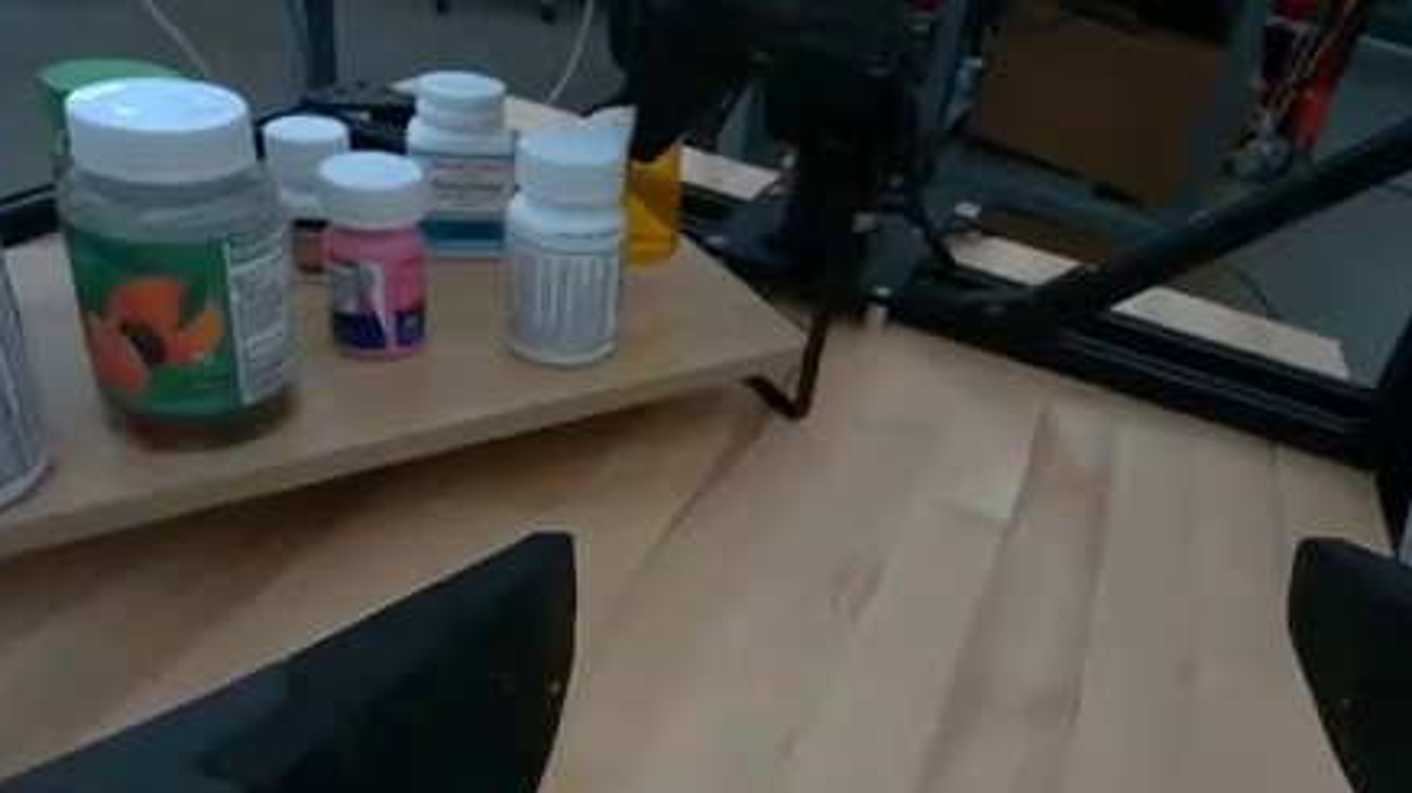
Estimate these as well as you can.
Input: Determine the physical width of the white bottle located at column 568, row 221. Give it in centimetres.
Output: Looks like 4.6 centimeters.
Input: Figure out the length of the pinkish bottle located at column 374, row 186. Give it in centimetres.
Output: It's 8.3 centimeters long.
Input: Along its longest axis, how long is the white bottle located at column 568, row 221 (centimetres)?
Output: Somewhere around 10.0 centimeters.
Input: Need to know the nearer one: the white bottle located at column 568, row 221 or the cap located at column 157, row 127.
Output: That's the cap.
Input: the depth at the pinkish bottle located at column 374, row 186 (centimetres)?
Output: Around 39.9 centimeters.
